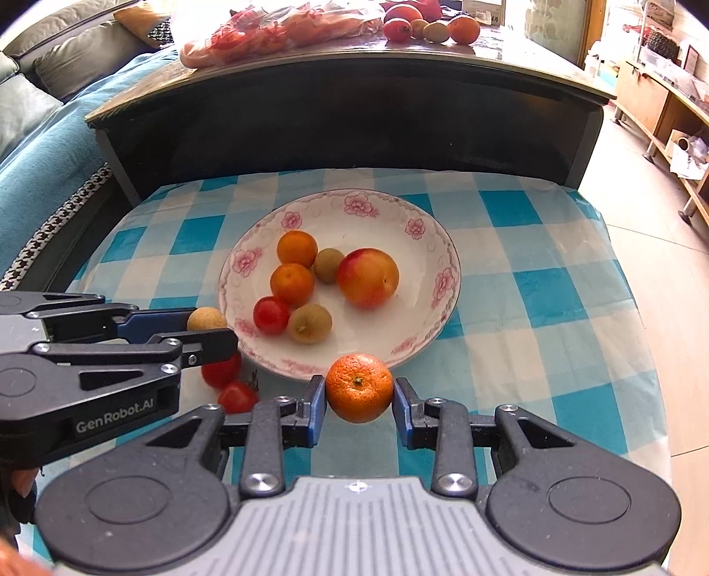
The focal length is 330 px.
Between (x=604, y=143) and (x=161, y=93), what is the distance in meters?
1.504

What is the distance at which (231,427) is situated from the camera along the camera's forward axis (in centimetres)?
8.4

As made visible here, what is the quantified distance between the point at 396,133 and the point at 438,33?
0.419ft

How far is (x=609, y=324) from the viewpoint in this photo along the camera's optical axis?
8.42 inches

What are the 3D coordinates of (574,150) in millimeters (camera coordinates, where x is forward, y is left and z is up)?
(279, -245, 178)

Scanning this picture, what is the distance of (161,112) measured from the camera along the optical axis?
296 millimetres

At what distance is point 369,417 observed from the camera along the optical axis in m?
0.128

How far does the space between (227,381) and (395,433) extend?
0.121m

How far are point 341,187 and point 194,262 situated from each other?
175 millimetres

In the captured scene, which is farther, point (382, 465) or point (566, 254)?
point (566, 254)

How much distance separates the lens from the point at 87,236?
385 mm

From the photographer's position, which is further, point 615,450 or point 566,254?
point 566,254

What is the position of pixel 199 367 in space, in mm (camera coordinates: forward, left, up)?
(238, 125, -47)

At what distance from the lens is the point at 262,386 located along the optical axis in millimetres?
228

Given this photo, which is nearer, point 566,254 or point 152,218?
point 566,254

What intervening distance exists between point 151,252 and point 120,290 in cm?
5.7

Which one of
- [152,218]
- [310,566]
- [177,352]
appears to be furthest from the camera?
[152,218]

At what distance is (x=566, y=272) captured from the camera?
0.250 meters

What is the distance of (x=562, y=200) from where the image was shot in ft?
0.990

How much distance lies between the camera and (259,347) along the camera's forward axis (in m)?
0.218

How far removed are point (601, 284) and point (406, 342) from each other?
0.192 m

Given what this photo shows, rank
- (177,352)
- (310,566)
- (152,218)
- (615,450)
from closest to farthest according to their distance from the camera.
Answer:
1. (310,566)
2. (177,352)
3. (615,450)
4. (152,218)

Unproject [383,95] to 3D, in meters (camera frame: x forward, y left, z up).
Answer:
(0.276, -0.026, 0.211)
